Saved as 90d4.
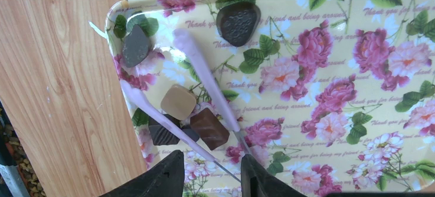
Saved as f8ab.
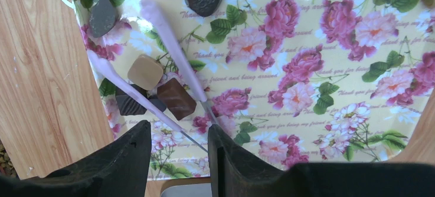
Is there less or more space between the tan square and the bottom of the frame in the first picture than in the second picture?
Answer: less
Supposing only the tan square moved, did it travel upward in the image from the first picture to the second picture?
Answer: yes
